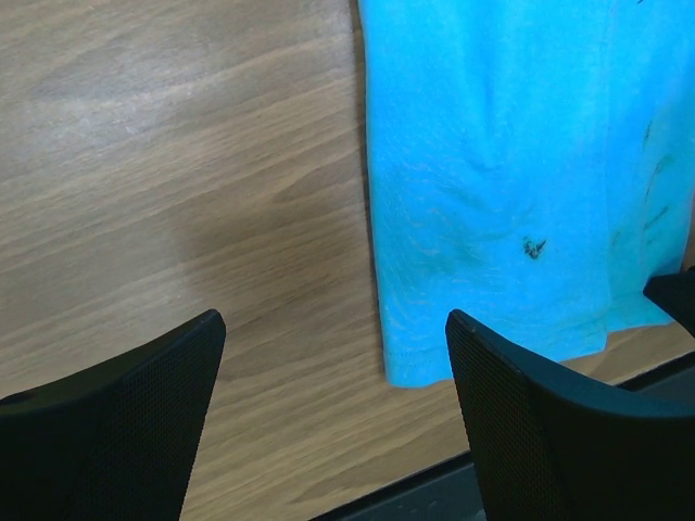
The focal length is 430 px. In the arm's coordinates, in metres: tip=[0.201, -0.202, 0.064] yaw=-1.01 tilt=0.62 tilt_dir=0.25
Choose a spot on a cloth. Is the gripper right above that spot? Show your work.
Cloth: at (532, 122)
Spot straight below the gripper: (312, 274)
Error right in the picture ~ 0.101 m
Error up in the picture ~ 0.067 m
Picture right, in the arm's axes = (cos(yaw), sin(yaw)) = (cos(-1.01), sin(-1.01)) = (0.532, -0.847)
Picture up, in the arm's axes = (-sin(yaw), cos(yaw)) = (0.847, 0.532)
Move = error right * picture right + error up * picture up = 0.101 * (0.532, -0.847) + 0.067 * (0.847, 0.532) = (0.110, -0.050) m
Target = tip + move = (0.201, -0.202) + (0.110, -0.050) = (0.311, -0.252) m
Length of the move = sqrt(0.110**2 + (-0.050)**2) = 0.121 m
Lined up (within 0.02 m)? 0.121 >= 0.02, so no
